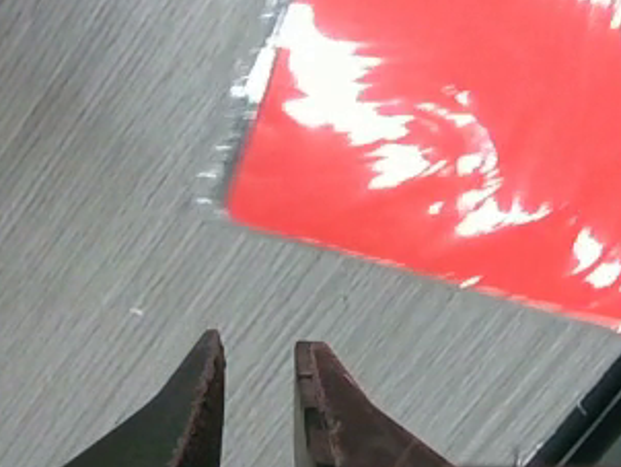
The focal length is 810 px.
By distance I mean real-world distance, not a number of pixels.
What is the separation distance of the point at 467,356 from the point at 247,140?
12.0 centimetres

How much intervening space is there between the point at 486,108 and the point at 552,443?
14.9 centimetres

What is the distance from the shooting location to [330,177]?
0.257 metres

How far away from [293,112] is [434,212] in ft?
0.201

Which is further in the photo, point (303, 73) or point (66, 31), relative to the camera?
point (303, 73)

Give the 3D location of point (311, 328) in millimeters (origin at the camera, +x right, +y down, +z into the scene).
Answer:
(0, 33, 277)

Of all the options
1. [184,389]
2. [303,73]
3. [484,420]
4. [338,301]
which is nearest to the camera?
[184,389]

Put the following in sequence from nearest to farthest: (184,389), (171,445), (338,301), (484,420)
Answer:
(171,445) < (184,389) < (338,301) < (484,420)

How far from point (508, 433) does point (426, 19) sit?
0.549 feet

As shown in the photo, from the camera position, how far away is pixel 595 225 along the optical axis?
0.944 feet

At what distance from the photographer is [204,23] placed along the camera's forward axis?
0.763 feet

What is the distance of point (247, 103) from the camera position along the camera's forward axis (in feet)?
0.799

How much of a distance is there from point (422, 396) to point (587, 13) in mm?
145

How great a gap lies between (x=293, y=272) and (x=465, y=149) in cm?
6.9

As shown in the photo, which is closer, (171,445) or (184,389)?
(171,445)

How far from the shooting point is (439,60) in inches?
9.94

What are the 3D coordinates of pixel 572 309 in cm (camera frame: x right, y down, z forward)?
(9.7, 2.8, 30.3)

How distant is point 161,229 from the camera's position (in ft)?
0.819

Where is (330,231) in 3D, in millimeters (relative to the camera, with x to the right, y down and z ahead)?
(6, -1, 264)

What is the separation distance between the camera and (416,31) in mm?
247

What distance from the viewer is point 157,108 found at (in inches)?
9.32

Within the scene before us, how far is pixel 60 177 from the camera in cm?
23.5

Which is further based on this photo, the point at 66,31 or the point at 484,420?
the point at 484,420
